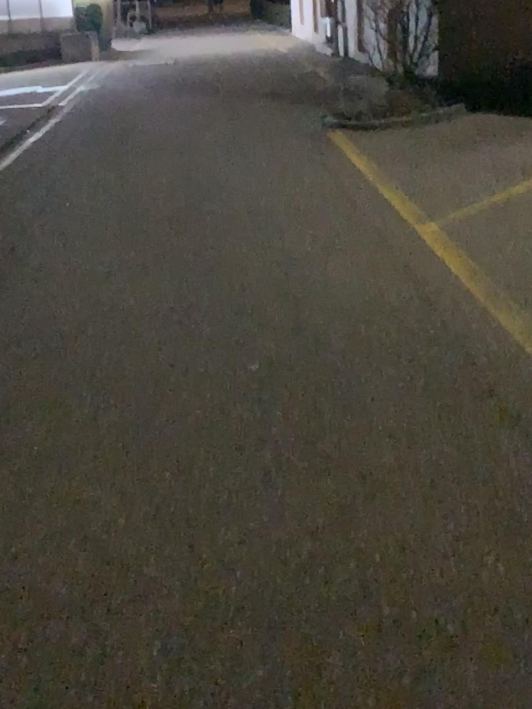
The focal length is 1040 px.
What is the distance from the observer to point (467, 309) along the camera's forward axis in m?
4.76

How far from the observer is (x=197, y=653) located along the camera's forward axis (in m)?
2.55

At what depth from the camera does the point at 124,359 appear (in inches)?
178

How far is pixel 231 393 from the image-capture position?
4.08m

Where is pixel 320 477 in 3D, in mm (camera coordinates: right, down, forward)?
(174, 387, 3360)

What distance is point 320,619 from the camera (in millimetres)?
2644

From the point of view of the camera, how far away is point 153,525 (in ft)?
10.3

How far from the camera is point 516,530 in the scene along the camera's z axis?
9.67 feet

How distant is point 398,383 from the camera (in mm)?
4042

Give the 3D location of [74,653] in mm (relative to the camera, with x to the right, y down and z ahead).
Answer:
(-452, 707, 2590)

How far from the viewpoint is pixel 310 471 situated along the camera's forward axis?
11.2 feet
